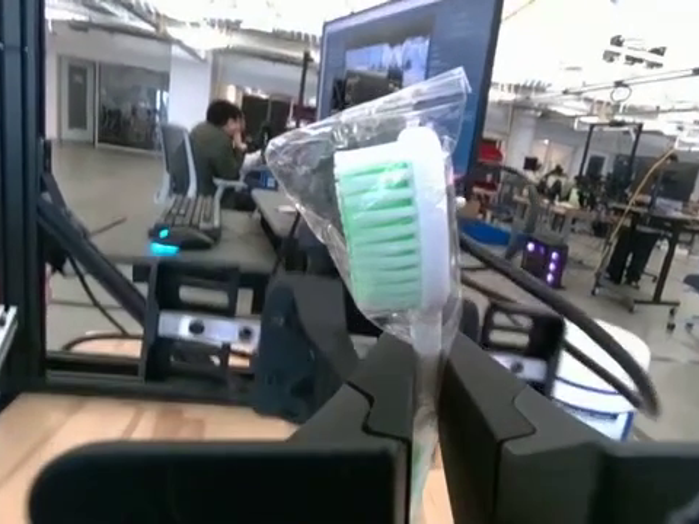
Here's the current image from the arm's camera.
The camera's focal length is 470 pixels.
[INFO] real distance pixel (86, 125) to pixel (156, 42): 3.7 ft
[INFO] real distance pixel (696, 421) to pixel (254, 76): 16.3 ft
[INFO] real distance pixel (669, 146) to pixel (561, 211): 4.4 ft
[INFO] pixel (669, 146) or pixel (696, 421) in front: Pixel (696, 421)
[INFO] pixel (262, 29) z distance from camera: 16.7 ft
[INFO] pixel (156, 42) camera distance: 16.4 ft
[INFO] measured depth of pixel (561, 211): 16.6 ft
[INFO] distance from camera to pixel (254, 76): 17.1 ft
